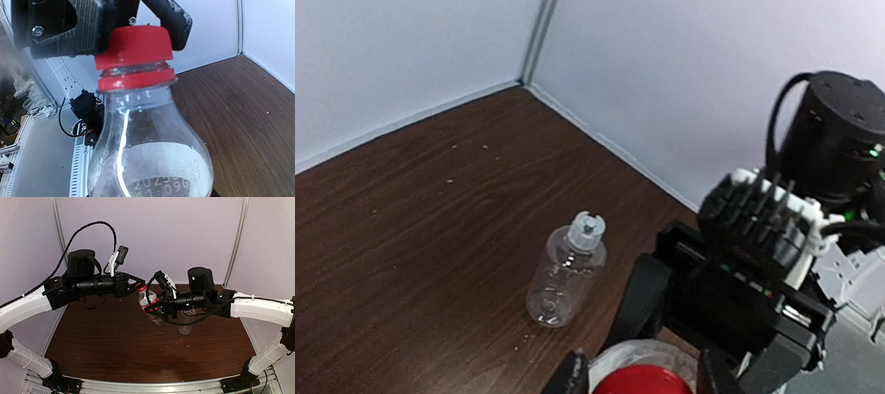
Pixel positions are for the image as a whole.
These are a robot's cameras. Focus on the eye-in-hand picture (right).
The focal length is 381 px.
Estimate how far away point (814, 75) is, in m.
0.189
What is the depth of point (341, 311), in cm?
34.0
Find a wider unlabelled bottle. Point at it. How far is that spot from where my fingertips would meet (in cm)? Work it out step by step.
Where the fingertips would meet: pixel (643, 368), depth: about 9.3 cm
Wider unlabelled bottle: pixel (565, 273), depth: about 38.7 cm
Ahead = object depth - fingertip depth = 38.7 - 9.3 = 29.4 cm
Right of the fingertips: about -7.8 cm
Down from the fingertips: about 5.5 cm
Distance = sqrt(ahead^2 + right^2 + down^2) = sqrt(29.4^2 + (-7.8)^2 + 5.5^2) = 30.9 cm
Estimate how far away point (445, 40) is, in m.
0.612
